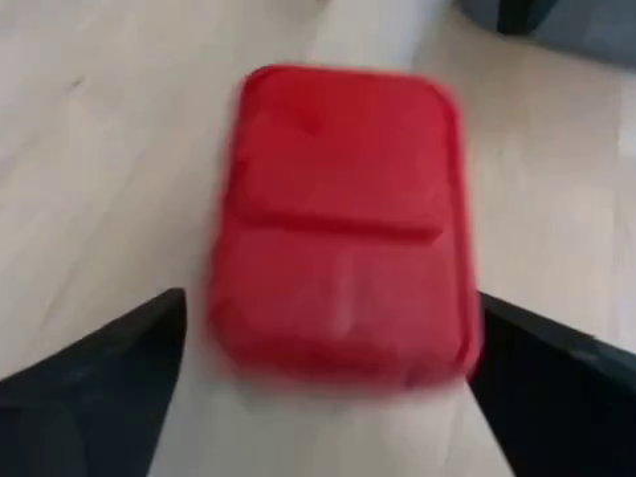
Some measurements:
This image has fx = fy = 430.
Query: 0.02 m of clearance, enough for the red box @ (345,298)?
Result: No
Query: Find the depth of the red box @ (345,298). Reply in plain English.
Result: In camera coordinates, the red box @ (345,298) has a depth of 7 cm.
